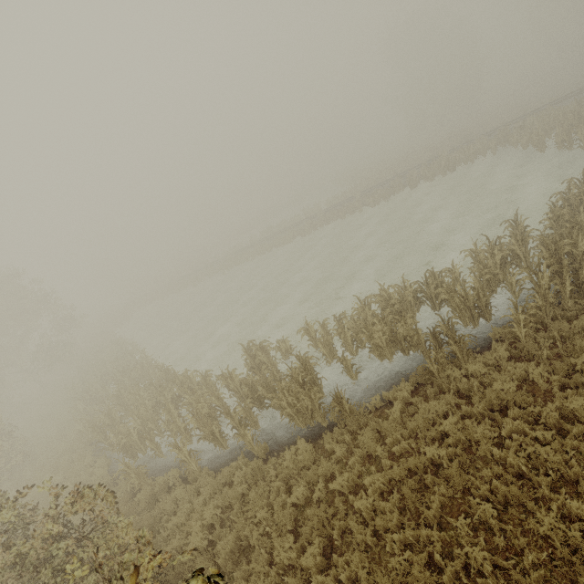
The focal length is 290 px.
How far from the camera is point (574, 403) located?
6.06 m

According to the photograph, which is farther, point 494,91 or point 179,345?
point 494,91

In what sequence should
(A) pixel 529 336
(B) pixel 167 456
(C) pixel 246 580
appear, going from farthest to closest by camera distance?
(B) pixel 167 456 → (A) pixel 529 336 → (C) pixel 246 580

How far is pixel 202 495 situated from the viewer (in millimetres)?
8930

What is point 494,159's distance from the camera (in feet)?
82.8

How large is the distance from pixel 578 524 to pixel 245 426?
8.37 meters

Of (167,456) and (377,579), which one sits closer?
(377,579)

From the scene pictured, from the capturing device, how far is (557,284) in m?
8.90

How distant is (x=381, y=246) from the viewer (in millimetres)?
21516

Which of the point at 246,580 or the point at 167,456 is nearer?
the point at 246,580

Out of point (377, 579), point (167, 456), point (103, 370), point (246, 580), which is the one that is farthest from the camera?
point (103, 370)

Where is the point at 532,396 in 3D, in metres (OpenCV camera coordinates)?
(5.78, 2.51, 7.02)

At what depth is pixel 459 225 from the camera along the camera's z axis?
60.0 ft

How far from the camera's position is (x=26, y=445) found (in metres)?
18.0

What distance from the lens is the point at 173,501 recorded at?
9320 mm

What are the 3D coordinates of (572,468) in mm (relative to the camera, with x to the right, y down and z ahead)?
(5094, 3205, 5301)

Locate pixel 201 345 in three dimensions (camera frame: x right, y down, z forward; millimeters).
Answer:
(-6836, 4019, 21984)

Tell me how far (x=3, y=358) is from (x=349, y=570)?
113 ft
